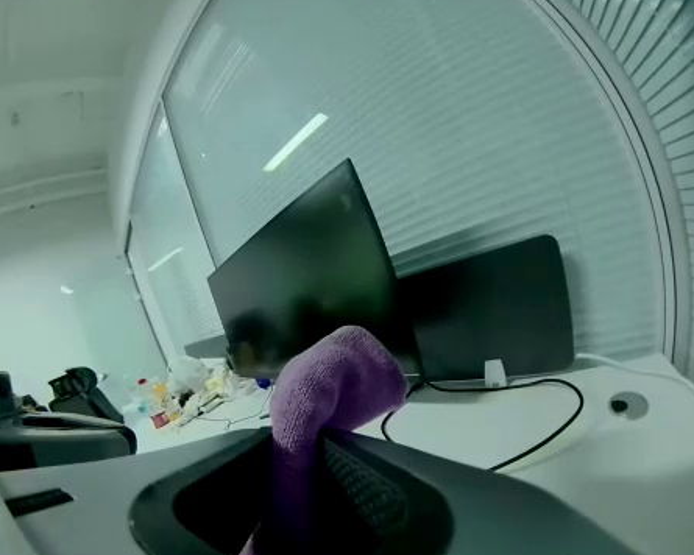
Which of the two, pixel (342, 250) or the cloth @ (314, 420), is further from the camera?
Pixel (342, 250)
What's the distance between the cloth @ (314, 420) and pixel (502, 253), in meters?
0.427 meters
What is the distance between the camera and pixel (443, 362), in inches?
18.9 inches
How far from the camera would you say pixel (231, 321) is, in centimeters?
66.0 centimeters
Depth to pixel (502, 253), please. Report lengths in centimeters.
39.1 centimeters
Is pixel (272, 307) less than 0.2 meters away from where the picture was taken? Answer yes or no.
No
